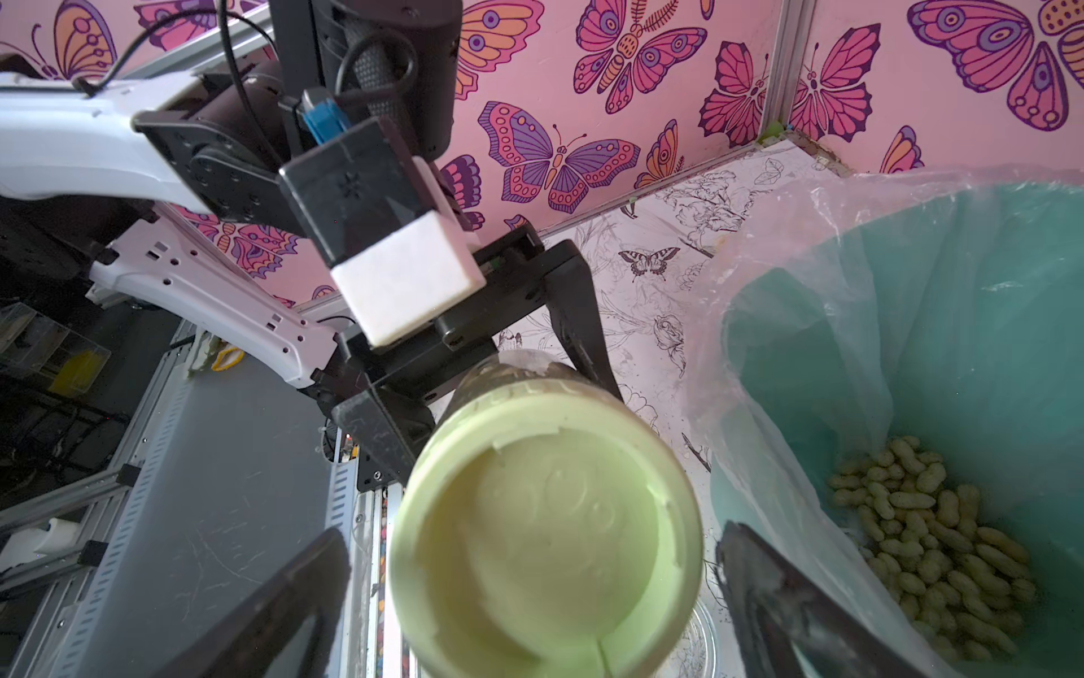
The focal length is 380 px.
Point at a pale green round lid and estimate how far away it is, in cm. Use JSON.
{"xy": [543, 559], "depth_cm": 10.0}
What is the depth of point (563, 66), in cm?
57.9
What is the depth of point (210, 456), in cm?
62.1
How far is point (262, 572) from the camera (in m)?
0.485
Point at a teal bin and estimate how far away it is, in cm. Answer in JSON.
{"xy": [901, 323], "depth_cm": 25.5}
